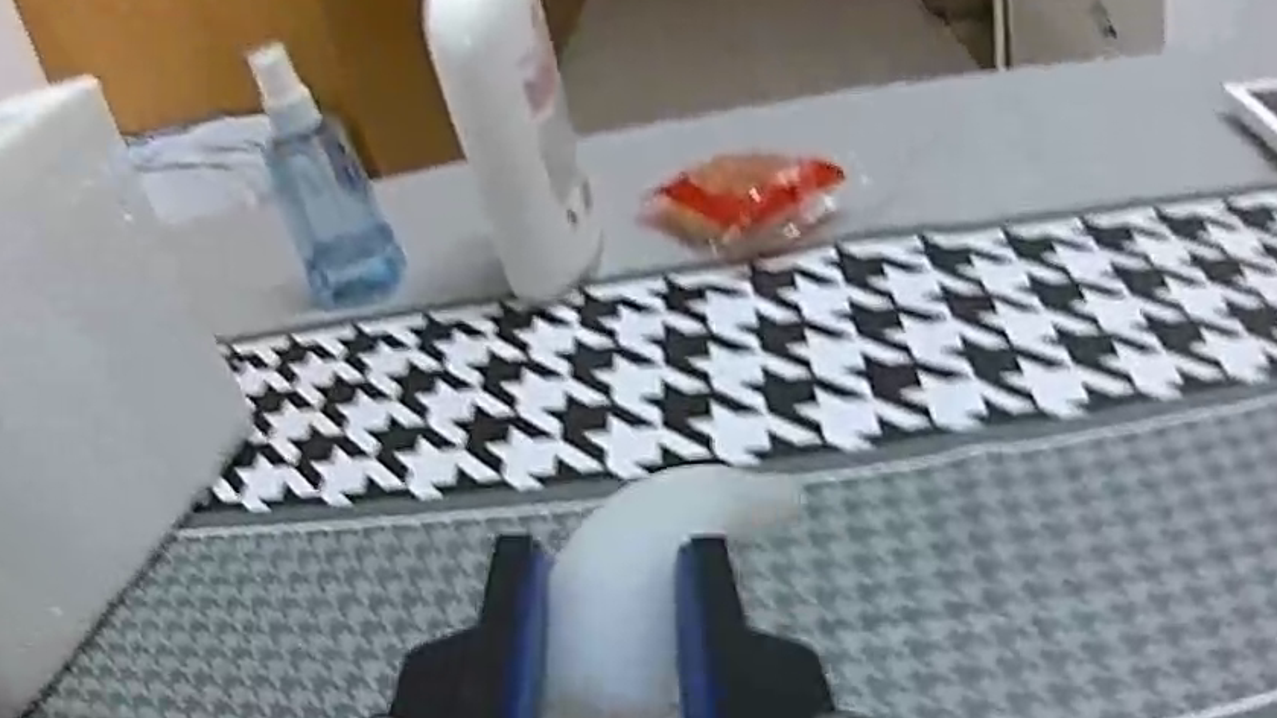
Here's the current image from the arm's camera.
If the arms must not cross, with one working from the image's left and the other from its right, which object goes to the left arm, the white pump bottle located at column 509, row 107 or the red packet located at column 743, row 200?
the white pump bottle
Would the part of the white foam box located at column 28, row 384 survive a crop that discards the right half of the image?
yes
